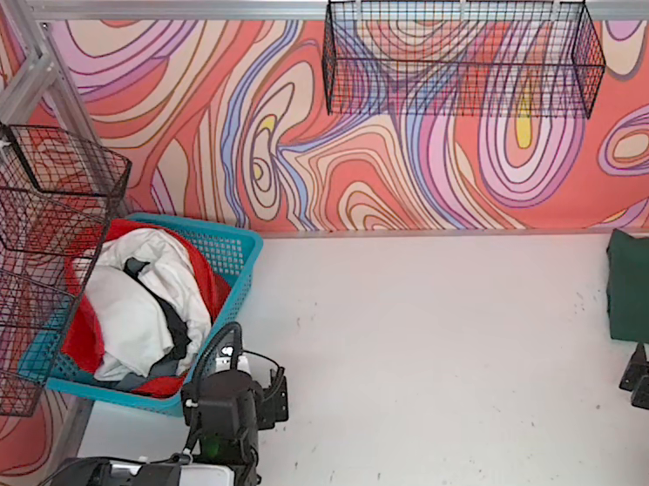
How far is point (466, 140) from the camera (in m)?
1.147
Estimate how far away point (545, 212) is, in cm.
126.6
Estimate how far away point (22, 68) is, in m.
0.934
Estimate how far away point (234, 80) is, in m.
1.044
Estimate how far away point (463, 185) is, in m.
1.223
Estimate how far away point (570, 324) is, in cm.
110.2
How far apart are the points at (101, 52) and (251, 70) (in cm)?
22.7
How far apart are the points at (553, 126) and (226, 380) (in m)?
0.719
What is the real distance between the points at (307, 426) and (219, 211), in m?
0.503
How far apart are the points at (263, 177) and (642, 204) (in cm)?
73.4
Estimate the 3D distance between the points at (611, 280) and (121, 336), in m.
0.821
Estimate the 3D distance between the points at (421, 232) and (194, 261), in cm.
45.8
